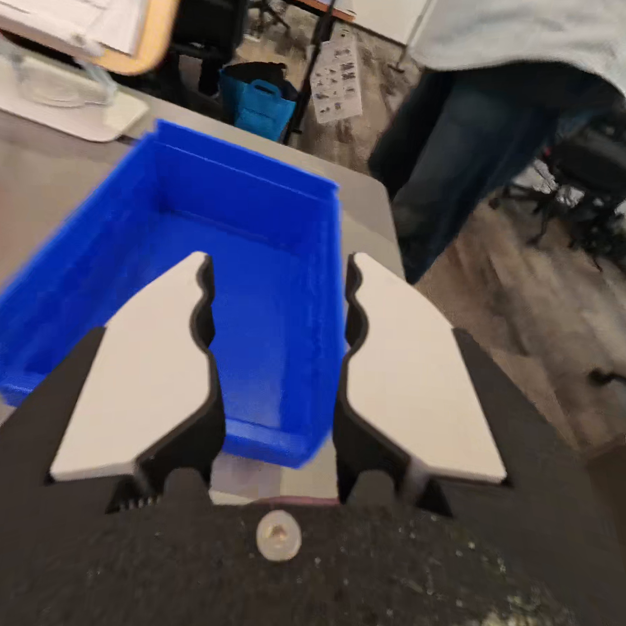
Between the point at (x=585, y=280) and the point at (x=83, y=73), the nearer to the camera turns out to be the point at (x=83, y=73).
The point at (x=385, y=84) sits 386 cm from the camera.
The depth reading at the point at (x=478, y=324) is 172 cm.
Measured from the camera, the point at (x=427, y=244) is 85 cm away.
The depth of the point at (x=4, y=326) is 20 cm.
